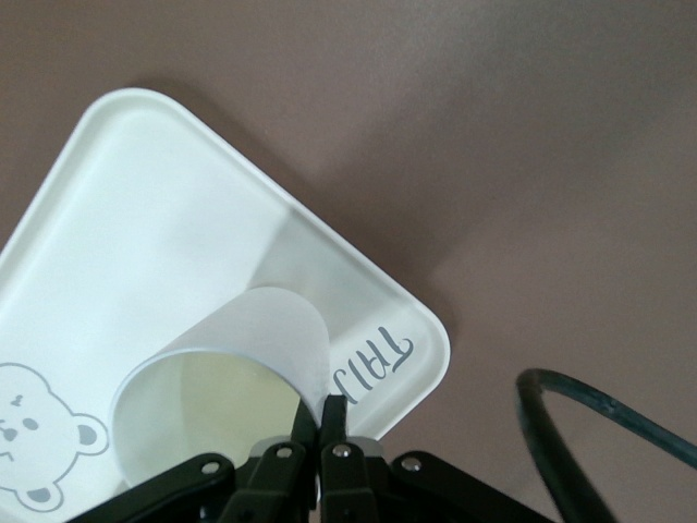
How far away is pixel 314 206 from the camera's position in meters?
0.214

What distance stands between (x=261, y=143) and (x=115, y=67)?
0.250ft

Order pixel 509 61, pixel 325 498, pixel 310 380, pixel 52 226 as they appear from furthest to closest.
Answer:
pixel 52 226 → pixel 509 61 → pixel 310 380 → pixel 325 498

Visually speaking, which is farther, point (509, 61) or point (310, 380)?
point (509, 61)

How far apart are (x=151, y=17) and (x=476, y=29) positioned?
14.8cm

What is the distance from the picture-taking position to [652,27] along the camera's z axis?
0.610 ft

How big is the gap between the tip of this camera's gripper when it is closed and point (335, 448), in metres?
0.048

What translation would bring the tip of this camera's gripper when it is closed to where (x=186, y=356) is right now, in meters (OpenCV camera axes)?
(-0.060, -0.019, 0.017)

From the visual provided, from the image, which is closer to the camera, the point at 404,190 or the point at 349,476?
the point at 349,476

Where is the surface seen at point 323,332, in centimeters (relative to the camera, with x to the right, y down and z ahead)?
(-1.3, 3.5, 20.9)

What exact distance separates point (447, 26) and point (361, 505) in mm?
191

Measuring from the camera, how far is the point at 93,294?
0.229 m

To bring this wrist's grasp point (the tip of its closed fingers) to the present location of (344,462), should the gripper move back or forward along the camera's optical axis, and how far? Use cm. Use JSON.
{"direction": "back", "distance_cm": 5.3}

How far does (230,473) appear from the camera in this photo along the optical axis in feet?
0.356

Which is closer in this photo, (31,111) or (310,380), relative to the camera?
(310,380)

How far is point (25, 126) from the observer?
207 millimetres

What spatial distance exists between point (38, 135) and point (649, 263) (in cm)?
31.8

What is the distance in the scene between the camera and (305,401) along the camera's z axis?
0.136 meters

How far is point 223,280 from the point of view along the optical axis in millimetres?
224

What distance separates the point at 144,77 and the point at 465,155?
0.158 meters

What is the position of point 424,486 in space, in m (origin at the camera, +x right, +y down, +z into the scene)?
(0.017, 0.053, 0.100)

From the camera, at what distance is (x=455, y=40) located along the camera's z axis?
0.190 m

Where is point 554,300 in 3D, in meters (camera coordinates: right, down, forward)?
(0.110, 0.020, 0.226)

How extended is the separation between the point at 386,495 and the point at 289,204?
0.464ft

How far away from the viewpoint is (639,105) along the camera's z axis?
195 mm

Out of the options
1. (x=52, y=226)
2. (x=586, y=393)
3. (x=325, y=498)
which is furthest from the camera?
(x=586, y=393)

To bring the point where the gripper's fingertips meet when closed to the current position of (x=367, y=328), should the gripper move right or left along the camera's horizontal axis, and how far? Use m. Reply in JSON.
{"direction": "right", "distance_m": 0.020}
